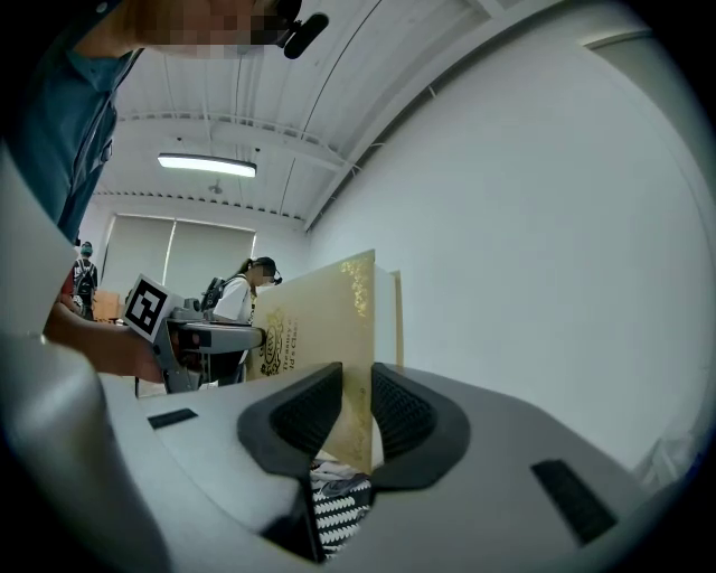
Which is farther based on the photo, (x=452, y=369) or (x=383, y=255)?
(x=383, y=255)

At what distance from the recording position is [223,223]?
263.9 cm

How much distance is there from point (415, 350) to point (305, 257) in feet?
10.065

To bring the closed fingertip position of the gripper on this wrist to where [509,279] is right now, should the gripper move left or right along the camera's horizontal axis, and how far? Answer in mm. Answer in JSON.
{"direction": "right", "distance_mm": 557}

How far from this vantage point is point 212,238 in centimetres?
261.0

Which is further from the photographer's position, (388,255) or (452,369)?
(388,255)

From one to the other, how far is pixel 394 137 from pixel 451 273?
53.30 inches

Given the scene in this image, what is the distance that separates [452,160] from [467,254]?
54.7cm

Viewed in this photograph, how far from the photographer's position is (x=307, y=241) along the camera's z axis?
3.437m

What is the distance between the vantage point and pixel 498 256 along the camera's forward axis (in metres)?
0.544

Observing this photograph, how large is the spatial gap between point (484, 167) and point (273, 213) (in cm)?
347.5

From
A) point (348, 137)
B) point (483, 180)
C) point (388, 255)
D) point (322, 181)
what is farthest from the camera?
point (322, 181)

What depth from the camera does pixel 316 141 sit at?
148.4 cm

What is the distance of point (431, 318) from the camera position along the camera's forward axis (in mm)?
785

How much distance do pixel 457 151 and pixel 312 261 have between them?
8.731 ft

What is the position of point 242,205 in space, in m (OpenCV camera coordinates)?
(-2.212, -1.433, 2.647)

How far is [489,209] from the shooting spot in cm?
57.8

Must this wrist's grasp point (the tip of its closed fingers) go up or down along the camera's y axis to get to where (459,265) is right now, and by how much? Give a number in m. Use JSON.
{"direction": "up", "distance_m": 0.123}

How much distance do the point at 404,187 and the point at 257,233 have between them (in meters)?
3.018

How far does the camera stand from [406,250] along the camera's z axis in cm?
99.8

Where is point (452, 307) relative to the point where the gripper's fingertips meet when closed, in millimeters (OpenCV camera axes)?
(423, 63, 592)

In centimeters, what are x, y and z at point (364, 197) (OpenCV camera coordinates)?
(4.3, -83.0, 156.9)

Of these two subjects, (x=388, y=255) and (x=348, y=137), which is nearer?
(x=388, y=255)

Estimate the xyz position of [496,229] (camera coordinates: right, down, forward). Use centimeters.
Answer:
(54.7, -20.7, 55.5)

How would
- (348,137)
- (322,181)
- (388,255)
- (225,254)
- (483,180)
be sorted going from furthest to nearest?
(225,254) > (322,181) > (348,137) > (388,255) > (483,180)

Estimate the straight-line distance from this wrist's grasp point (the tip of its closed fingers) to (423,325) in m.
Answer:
0.804

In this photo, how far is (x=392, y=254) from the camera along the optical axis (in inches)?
43.99
